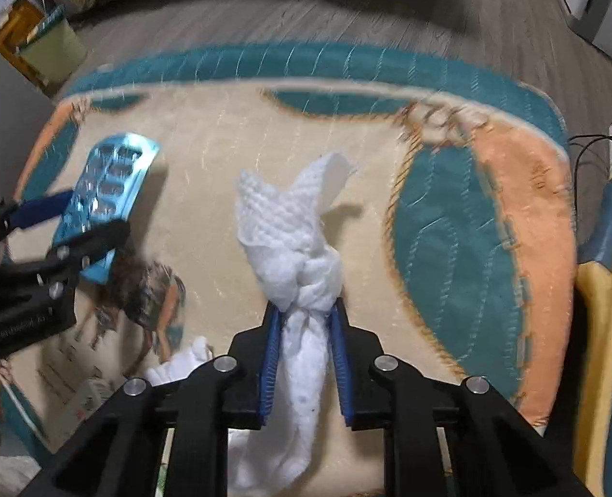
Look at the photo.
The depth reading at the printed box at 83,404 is 14.6 centimetres.
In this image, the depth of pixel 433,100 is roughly 13.5 centimetres.
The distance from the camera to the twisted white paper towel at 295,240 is 10.8 centimetres.
